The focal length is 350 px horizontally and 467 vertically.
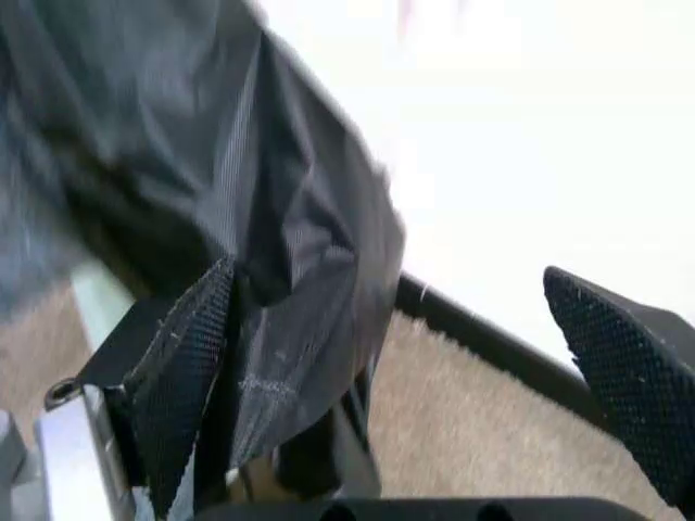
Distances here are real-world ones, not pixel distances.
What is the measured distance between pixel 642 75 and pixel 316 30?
0.354 meters

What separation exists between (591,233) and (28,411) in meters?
0.633

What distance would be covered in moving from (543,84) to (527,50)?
33 mm

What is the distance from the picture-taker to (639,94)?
0.360 meters

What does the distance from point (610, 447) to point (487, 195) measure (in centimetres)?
34.5

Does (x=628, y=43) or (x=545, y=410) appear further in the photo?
(x=545, y=410)

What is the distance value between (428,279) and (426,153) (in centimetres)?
14.6

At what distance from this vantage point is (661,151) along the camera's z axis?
37.3 centimetres

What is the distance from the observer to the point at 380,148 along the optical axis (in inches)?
18.54

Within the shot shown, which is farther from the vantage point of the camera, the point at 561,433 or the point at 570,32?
the point at 561,433

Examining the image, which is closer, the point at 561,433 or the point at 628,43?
the point at 628,43

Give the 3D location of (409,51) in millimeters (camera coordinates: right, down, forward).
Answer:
(77, -187, 414)

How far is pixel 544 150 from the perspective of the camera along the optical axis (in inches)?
16.09

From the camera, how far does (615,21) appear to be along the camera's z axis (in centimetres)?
34.2

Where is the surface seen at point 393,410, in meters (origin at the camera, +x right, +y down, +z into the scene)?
(0.063, 0.143, 0.452)

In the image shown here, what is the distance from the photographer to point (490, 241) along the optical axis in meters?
0.475

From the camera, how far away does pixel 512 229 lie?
0.459 m

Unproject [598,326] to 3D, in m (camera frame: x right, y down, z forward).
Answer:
(0.067, 0.013, 0.092)

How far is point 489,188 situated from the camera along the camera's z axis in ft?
1.467

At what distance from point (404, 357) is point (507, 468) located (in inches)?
6.54

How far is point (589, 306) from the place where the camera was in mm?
96
